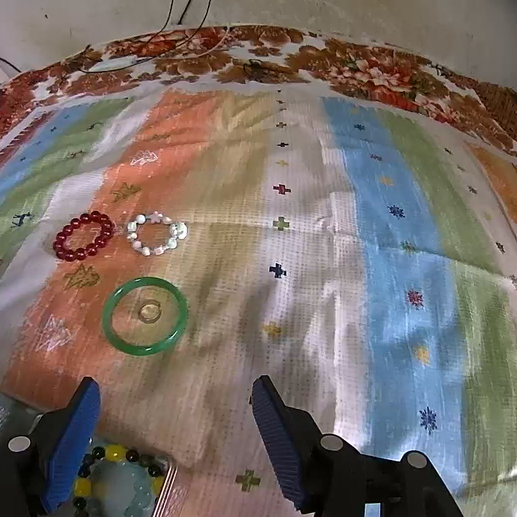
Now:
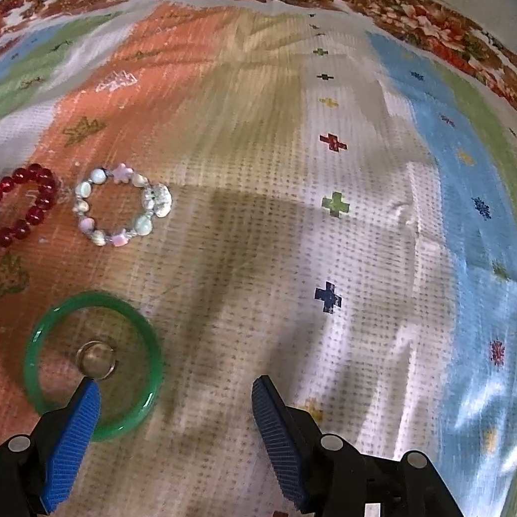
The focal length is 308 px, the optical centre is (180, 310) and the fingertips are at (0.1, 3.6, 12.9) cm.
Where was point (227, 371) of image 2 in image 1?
[223, 311]
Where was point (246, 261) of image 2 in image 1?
[230, 257]
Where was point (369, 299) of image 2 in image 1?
[304, 271]
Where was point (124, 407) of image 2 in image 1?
[164, 337]
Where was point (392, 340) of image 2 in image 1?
[321, 291]
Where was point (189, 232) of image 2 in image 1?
[197, 246]
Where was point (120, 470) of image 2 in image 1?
[163, 370]
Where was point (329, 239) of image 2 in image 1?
[277, 242]
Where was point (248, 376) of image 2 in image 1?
[235, 313]
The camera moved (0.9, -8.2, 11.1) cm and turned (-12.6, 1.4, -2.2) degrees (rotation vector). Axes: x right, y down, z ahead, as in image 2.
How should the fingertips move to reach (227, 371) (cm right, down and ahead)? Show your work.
Match in image 1: (223, 311)
Lens distortion: small
Without the rotation = (223, 311) rotated by (12.6, -1.4, 2.2) degrees = (217, 244)
Shift in y = 244 - 371 = -127 px
Pixels from centre = 244 - 310 = -66 px
Depth = (focal length * move down - pixels from centre * move ahead) / shift = (308 * (-8.2) - (-66) * 11.1) / (-127) = (-2525.6 - (-732.6)) / (-127) = -1793 / (-127) = 14.1 cm
Right of the camera = (x - centre x) * depth / focal length = (227 - 180) * 14.1 / 308 = 2.2 cm
Down from the camera = (y - centre y) * depth / focal length = (371 - 310) * 14.1 / 308 = 2.8 cm
Offset = (right, down, depth) - fingertips = (2.2, 2.8, 14.1) - (0.1, 3.6, 12.9) = (2.1, -0.8, 1.2) cm
Between the fingers? maybe
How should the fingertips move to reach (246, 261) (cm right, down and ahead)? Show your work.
Match in image 1: (230, 257)
Lens distortion: small
Without the rotation = (230, 257) rotated by (12.6, -1.4, 2.2) degrees = (229, 186)
Shift in y = 186 - 261 = -75 px
Pixels from centre = 186 - 310 = -124 px
Depth = (focal length * move down - pixels from centre * move ahead) / shift = (308 * (-8.2) - (-124) * 11.1) / (-75) = (-2525.6 - (-1376.4)) / (-75) = -1149.2 / (-75) = 15.3 cm
Right of the camera = (x - centre x) * depth / focal length = (246 - 180) * 15.3 / 308 = 3.3 cm
Down from the camera = (y - centre y) * depth / focal length = (261 - 310) * 15.3 / 308 = -2.4 cm
Offset = (right, down, depth) - fingertips = (3.3, -2.4, 15.3) - (0.1, 3.6, 12.9) = (3.2, -6.0, 2.4) cm
Between the fingers? no
